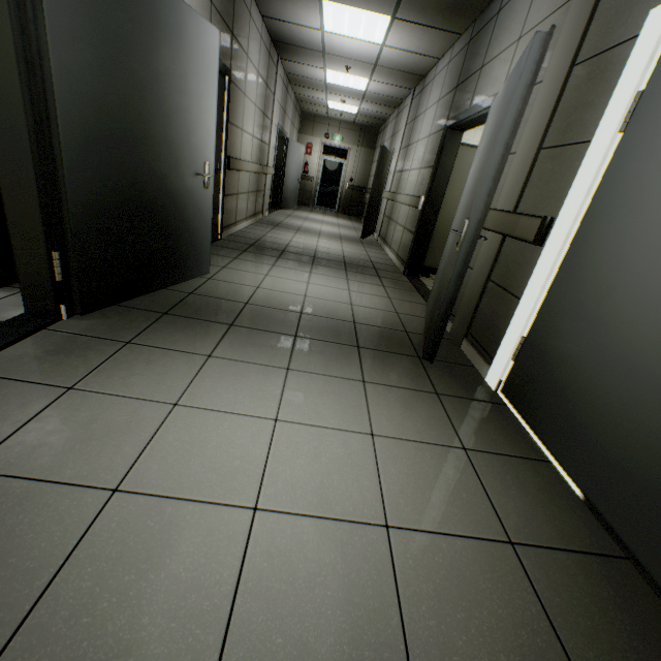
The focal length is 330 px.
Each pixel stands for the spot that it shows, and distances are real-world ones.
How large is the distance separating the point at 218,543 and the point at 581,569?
1341 millimetres

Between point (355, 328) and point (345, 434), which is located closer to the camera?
point (345, 434)

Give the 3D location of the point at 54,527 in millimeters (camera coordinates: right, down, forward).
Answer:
(-865, 616, 1035)

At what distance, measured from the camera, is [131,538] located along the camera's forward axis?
1.05m

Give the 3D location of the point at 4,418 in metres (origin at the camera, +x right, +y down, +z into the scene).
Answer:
(-1.35, 0.37, 1.37)

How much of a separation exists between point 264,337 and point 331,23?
5379 mm

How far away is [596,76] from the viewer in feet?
6.41

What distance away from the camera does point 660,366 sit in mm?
1321

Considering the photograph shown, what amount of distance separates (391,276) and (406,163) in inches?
122

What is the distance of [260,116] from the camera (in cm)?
641

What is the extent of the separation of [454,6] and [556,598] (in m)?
5.61

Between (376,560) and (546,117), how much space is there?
2903mm

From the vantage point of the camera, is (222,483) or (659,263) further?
(659,263)

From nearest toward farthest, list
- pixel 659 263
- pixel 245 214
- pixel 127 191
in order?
pixel 659 263 < pixel 127 191 < pixel 245 214

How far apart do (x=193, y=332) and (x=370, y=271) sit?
3373 millimetres

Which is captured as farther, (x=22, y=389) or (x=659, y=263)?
(x=22, y=389)

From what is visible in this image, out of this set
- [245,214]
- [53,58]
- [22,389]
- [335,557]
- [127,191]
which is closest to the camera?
[335,557]

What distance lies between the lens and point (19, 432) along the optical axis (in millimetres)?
1323

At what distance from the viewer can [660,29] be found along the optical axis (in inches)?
61.7

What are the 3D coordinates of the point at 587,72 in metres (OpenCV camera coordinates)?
(1.58, -1.59, 2.04)

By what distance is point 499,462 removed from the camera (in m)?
1.71

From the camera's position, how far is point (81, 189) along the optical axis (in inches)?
76.6

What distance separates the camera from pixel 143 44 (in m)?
2.07
